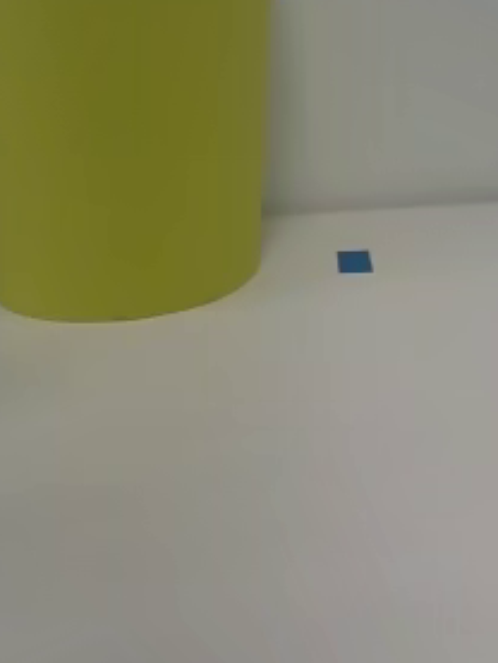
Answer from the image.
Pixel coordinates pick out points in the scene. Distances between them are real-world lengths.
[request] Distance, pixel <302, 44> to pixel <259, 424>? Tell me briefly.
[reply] Straight line: 317 millimeters.
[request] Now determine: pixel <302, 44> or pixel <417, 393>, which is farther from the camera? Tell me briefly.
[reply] Probably pixel <302, 44>.
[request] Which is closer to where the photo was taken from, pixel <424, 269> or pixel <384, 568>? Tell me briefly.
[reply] That's pixel <384, 568>.
